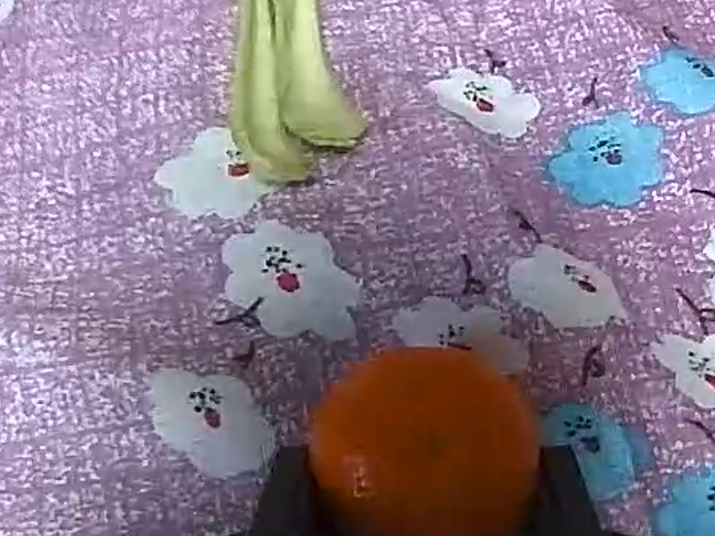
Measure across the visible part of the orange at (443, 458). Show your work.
True span: about 3.1 cm
Opposite edges: (311, 463), (539, 455)
Apparent span = sqrt((539 - 311)^2 + (463 - 455)^2) = 228 px
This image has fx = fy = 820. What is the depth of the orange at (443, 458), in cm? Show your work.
Distance = focal length * true span / apparent span = 820 * 3.1 / 228 = 11.1 cm
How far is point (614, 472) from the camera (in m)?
0.124
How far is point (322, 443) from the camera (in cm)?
11.0
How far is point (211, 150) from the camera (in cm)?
15.6
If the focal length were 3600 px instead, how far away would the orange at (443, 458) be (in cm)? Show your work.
Distance = focal length * true span / apparent span = 3600 * 3.1 / 228 = 48.9 cm
